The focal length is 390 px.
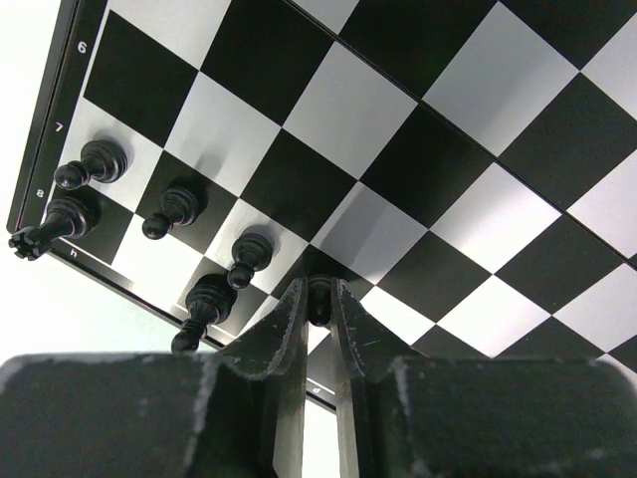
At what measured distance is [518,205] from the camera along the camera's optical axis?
0.132 meters

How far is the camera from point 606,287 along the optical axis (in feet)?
0.470

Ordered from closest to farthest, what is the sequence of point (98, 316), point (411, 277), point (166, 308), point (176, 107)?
point (176, 107) → point (411, 277) → point (166, 308) → point (98, 316)

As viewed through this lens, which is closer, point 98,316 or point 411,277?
point 411,277

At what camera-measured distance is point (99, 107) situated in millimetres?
134

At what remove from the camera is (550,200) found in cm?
13.0

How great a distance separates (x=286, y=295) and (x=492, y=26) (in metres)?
0.098

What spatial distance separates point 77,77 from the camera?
13.0 centimetres

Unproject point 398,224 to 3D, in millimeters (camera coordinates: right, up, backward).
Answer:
(27, 6, -141)

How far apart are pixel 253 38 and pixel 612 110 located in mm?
109

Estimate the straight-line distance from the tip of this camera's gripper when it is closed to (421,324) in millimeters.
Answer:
47

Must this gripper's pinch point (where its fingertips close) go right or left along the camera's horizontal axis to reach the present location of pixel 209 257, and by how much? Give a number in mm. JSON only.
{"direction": "left", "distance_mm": 45}

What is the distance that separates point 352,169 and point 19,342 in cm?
22.5

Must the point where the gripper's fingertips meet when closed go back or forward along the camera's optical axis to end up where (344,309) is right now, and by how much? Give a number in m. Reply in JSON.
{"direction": "back", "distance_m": 0.041}

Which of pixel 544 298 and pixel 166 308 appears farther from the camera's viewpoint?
pixel 166 308

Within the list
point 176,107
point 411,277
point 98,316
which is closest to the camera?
point 176,107

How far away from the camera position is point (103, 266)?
169 mm

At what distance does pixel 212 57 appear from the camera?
0.121 meters

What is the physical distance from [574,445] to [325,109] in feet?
0.370

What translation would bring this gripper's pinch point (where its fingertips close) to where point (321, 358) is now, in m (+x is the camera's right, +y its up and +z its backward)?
(0.001, -0.037, -0.029)

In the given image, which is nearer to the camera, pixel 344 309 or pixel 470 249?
pixel 344 309

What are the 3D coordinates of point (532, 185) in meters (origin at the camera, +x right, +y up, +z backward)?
(0.070, 0.018, -0.128)

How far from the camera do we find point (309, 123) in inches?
5.01

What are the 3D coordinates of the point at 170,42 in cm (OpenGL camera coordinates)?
(-4.8, 6.2, -12.0)

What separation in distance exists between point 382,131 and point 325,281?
0.059 m

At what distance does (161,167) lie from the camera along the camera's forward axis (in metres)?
0.142

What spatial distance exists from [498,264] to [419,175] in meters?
0.047
